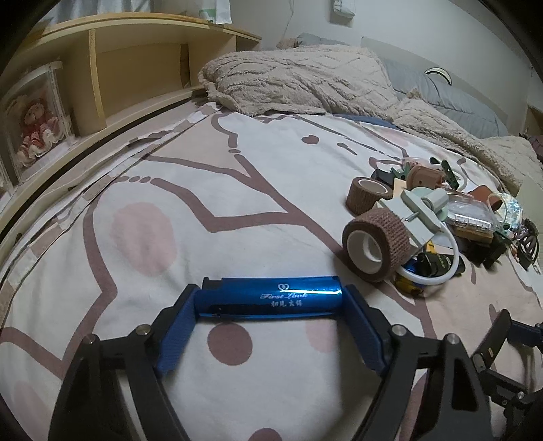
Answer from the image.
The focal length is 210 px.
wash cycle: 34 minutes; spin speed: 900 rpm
[request] Is the surface at (223, 339) in excess of 5.8cm from the lens?
[reply] yes
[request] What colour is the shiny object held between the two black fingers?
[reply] Dark blue
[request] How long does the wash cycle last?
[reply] 34 minutes
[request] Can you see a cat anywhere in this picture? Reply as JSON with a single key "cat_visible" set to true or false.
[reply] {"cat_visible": false}
[request] distance from camera to the shiny blue tube at (270, 299)?
[reply] approximately 10.2cm
[request] the depth at the fluffy beige blanket at (299, 78)?
[reply] approximately 38.5cm
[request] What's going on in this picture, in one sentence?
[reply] A black gripper holds a shiny blue tube-like object over a bed with a patterned sheet, with rolls of tape and other small items scattered to the right and a bunched-up quilt behind.
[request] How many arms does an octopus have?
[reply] Eight
